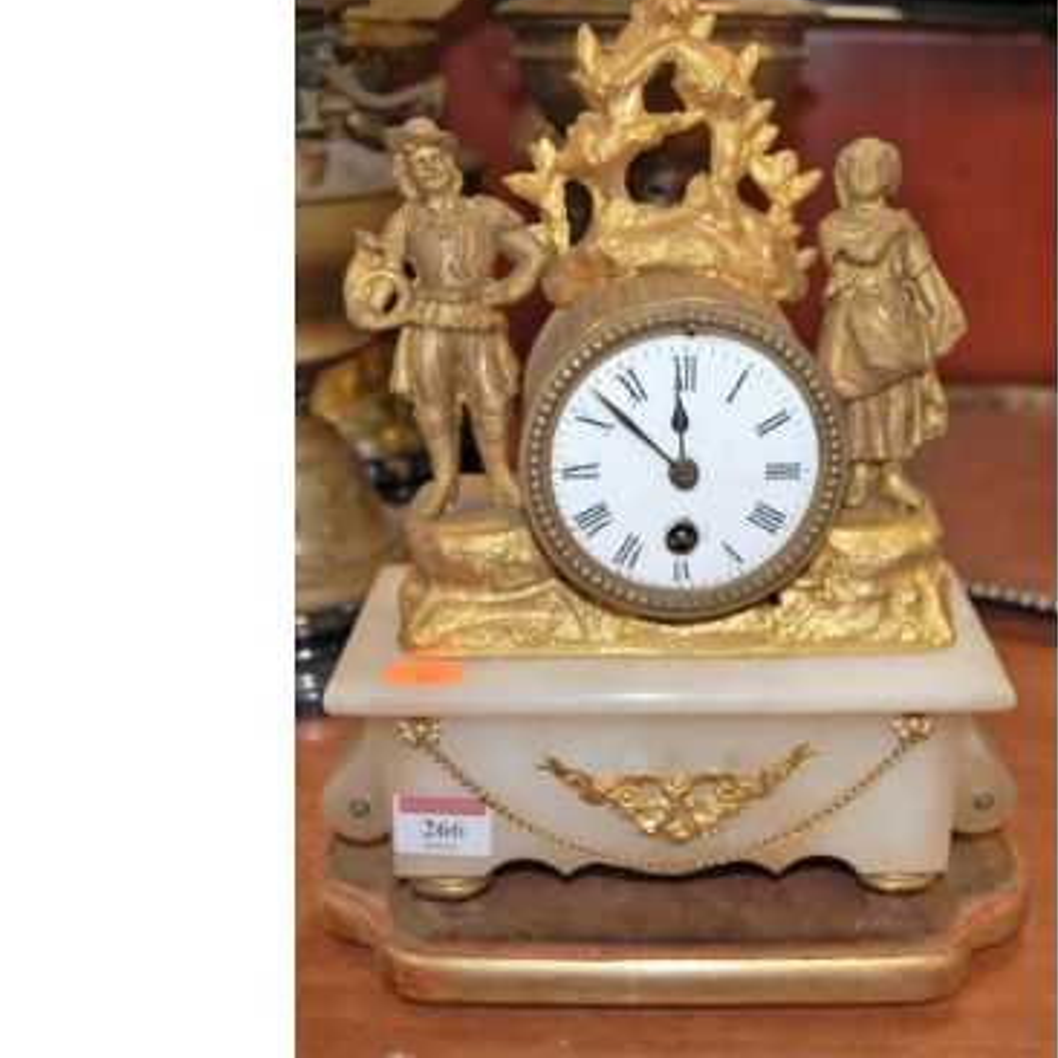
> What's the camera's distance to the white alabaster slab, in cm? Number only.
73.7
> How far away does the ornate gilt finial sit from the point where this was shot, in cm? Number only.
75.2
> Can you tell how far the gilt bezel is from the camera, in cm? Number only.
73.8
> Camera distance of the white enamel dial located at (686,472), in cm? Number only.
73.0
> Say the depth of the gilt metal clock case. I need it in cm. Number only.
72.7
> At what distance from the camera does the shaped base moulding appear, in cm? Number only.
76.1
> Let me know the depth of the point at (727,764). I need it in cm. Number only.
74.8
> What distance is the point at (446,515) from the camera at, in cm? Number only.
75.6
